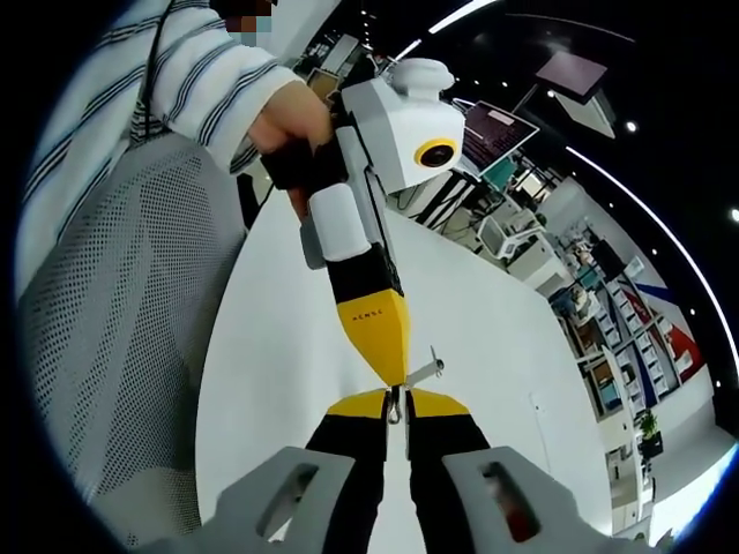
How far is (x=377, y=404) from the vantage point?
0.303 feet

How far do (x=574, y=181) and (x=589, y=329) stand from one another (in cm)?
342.3

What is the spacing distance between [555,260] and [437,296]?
332.6 cm

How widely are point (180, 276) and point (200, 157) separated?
118 mm

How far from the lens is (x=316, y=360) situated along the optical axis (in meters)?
0.247

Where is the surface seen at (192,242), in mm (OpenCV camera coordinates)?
(-195, -40, 188)

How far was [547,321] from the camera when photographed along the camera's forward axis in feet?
2.660

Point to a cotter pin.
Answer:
(396, 403)

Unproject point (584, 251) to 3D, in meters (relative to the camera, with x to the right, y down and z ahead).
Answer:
(3.474, -0.553, 3.193)

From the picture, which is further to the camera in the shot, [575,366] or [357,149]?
[575,366]

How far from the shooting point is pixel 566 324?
3585 millimetres

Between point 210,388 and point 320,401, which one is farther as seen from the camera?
point 320,401

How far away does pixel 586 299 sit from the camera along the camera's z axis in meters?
3.154

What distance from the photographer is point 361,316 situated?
104 millimetres

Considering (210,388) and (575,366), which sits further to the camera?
(575,366)

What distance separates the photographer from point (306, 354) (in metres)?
0.244

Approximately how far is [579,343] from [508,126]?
4.971m

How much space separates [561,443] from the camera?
0.384 m
